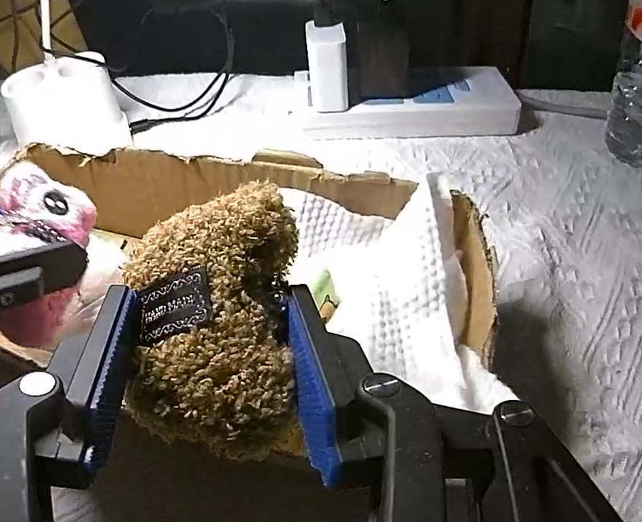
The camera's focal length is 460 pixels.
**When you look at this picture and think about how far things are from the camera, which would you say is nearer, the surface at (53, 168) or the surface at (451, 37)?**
the surface at (53, 168)

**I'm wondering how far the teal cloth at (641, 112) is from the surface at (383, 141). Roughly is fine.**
I can't tell, because I don't see any teal cloth.

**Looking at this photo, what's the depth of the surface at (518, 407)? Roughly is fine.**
approximately 8 centimeters

